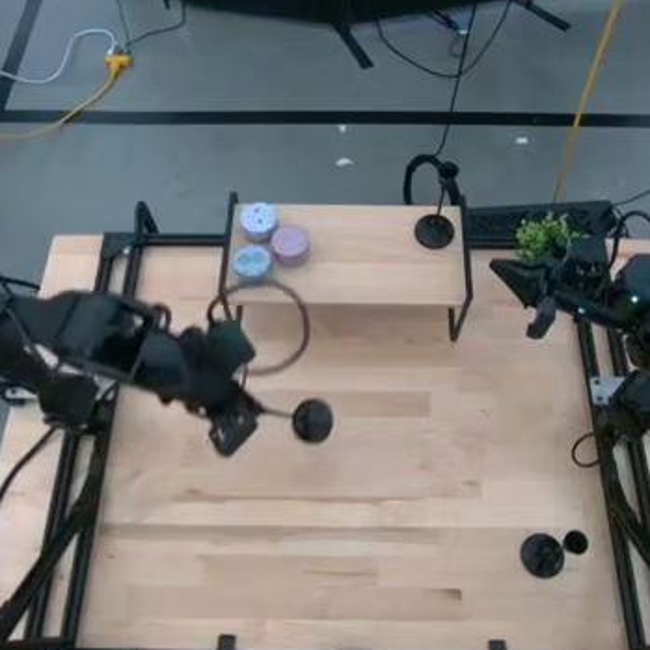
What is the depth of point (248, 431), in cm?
64.5
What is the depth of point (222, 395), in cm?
68.7
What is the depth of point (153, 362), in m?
0.58
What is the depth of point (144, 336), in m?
0.58
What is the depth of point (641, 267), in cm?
73.2
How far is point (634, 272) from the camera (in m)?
0.73
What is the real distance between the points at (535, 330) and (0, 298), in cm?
62.2
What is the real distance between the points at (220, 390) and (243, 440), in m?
0.07
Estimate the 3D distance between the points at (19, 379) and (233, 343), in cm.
34.6
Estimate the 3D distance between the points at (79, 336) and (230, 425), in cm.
18.4
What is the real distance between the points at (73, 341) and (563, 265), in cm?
62.0
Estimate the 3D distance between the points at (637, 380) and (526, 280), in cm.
27.4
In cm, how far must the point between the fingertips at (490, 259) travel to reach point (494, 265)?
1.0
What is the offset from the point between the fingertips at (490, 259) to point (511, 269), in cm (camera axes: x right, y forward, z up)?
2.4, -1.6, -1.5
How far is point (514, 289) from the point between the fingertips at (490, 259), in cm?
5.4
